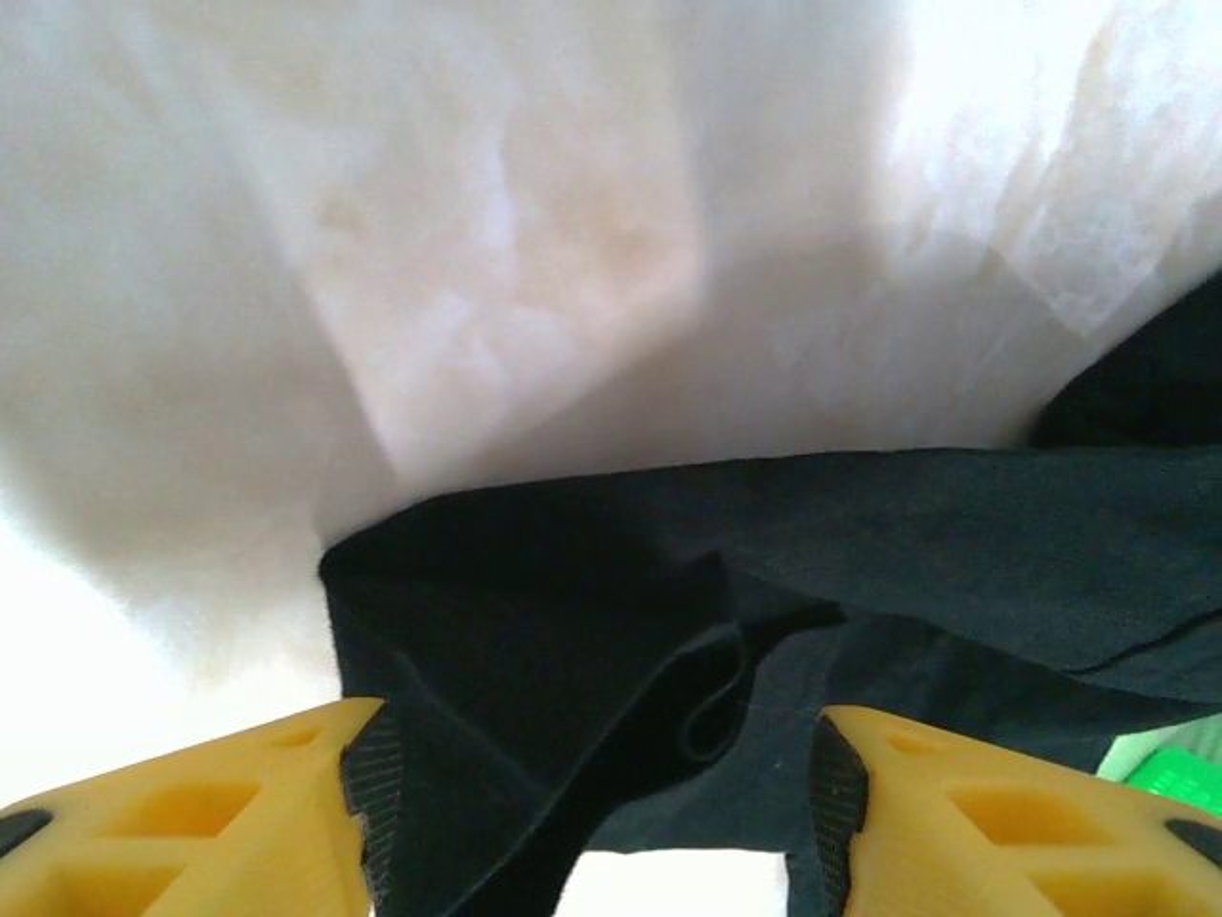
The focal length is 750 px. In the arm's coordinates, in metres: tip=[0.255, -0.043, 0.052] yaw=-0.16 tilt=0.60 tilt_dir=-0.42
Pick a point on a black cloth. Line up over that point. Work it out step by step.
Black cloth: pixel (923, 581)
Spot straight below the gripper: (494, 594)
Error right in the picture ≈ 0.086 m
Error up in the picture ≈ -0.027 m
Picture right, in the arm's axes = (cos(yaw), sin(yaw)) = (cos(-0.16), sin(-0.16)) = (0.987, -0.159)
Picture up, in the arm's axes = (-sin(yaw), cos(yaw)) = (0.159, 0.987)
Move = error right × picture right + error up × picture up = 0.086 × (0.987, -0.159) + (-0.027) × (0.159, 0.987) = (0.081, -0.040) m
Goal = tip + move = (0.255, -0.043) + (0.081, -0.040) = (0.336, -0.083) m
Distance to move = √(0.081² + (-0.040)²) = 0.090 m
Lined up before the move (within 0.02 m)? 0.090 ≥ 0.02, so no
